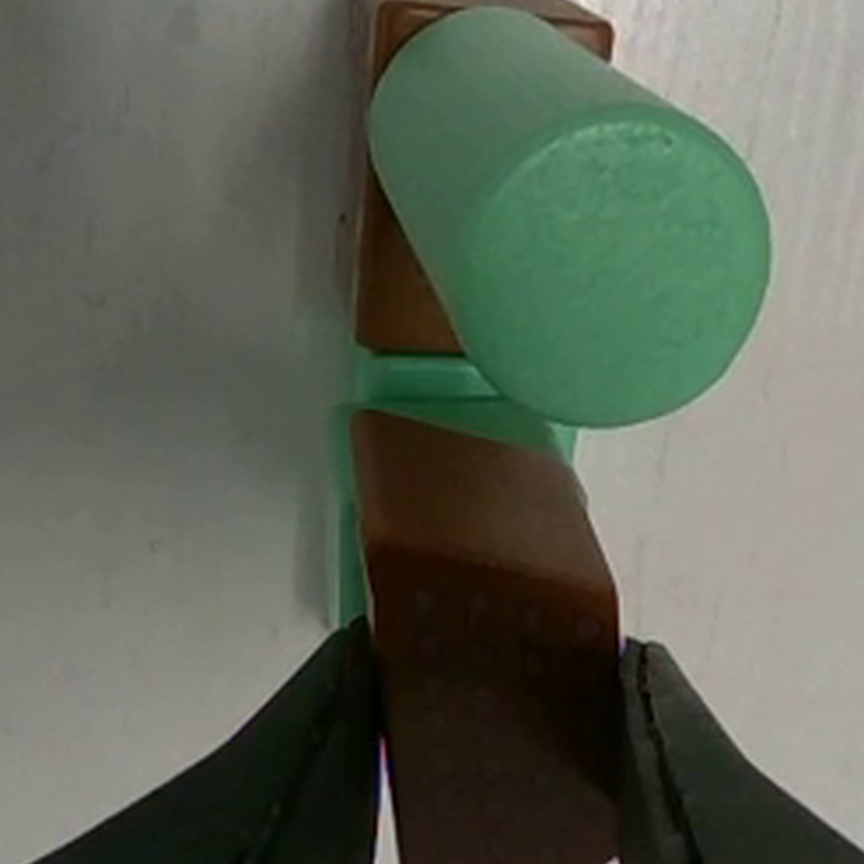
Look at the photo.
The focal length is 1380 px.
If the cylinder @ (582,222) gets towed away from the middle of the image, which side goes last, left or right?
=> left
With the gripper at the image centre, which of its sides is less likely to bump the cylinder @ (582,222), right or left?
=> left
Measuring in pixels up from the bottom edge of the photo, is the cylinder @ (582,222) at a lesser height than the brown block @ (487,571)?
=> no
